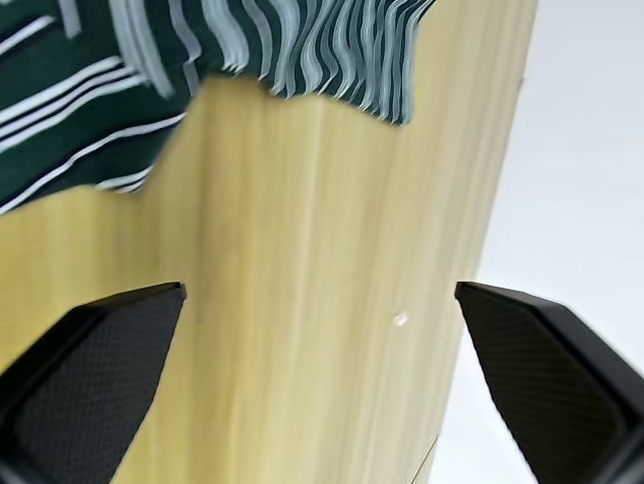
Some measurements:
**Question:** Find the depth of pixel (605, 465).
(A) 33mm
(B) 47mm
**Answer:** B

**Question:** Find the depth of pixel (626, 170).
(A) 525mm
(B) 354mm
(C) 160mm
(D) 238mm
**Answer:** A

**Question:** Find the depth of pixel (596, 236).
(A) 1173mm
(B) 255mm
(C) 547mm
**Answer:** C

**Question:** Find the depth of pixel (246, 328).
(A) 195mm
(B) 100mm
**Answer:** A

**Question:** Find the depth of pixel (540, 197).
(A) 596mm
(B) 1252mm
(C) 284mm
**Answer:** A

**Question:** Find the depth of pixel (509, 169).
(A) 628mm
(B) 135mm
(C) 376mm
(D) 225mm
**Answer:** A

